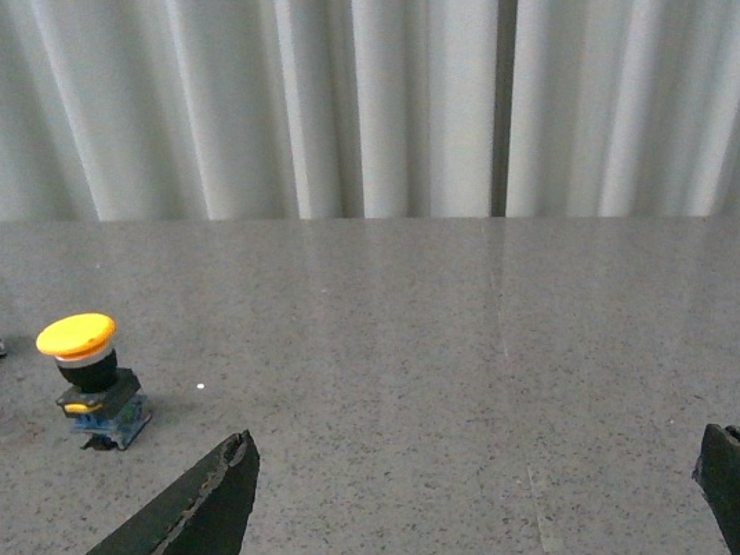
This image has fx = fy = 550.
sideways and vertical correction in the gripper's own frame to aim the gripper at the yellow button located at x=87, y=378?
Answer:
Move 19.4 cm to the left and 11.2 cm down.
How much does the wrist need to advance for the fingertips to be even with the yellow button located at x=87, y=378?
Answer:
17.4 cm forward.
